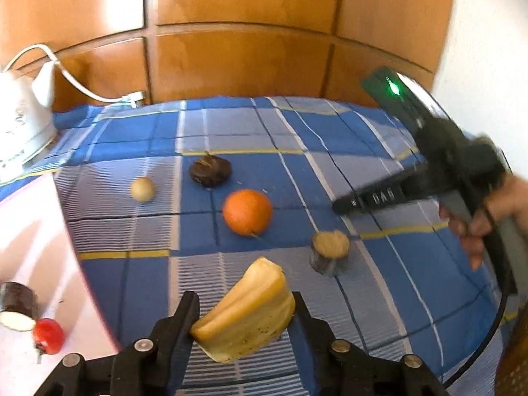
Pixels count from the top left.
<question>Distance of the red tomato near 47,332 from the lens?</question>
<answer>roughly 12.2 cm</answer>
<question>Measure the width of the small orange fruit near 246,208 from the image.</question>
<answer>roughly 4.1 cm</answer>
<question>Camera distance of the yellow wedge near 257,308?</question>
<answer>roughly 9.0 cm</answer>
